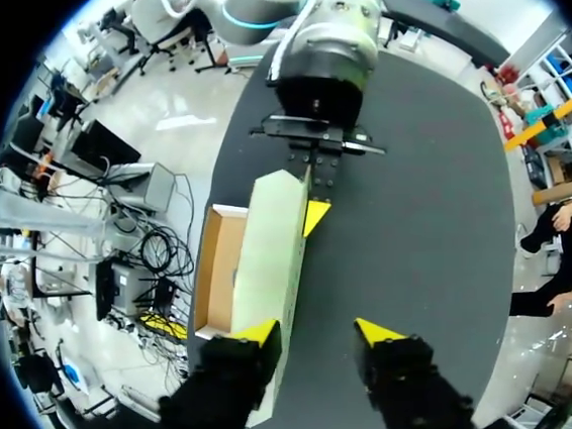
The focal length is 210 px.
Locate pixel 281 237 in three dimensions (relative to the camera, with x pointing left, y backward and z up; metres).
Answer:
(0.003, -0.133, -0.015)

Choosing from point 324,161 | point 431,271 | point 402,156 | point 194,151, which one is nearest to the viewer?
point 324,161

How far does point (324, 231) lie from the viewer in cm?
32.3

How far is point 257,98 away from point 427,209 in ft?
1.316

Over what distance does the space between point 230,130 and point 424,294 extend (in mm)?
465

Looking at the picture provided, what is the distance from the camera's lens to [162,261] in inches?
38.74

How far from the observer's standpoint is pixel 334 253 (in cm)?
31.3

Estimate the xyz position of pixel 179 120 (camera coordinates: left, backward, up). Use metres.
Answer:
(0.822, -1.351, 0.726)

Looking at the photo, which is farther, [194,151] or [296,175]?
[194,151]

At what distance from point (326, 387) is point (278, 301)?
27.5 centimetres

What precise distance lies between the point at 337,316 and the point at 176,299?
3.222 feet

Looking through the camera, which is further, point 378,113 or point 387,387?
point 378,113

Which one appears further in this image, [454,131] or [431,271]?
[454,131]

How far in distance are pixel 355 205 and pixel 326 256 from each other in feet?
0.313

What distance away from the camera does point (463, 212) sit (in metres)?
0.311

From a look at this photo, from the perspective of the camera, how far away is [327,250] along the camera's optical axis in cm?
31.5

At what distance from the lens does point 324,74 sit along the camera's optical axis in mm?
118

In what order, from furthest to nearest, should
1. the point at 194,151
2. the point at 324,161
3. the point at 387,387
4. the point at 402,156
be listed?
1. the point at 194,151
2. the point at 402,156
3. the point at 324,161
4. the point at 387,387

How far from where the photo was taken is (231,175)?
0.358 metres

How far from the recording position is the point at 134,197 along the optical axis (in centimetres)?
87.4

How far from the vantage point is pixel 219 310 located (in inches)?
11.98

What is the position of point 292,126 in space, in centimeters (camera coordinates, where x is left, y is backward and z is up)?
(-0.4, -18.8, 8.3)

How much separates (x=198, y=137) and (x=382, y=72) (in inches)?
47.33
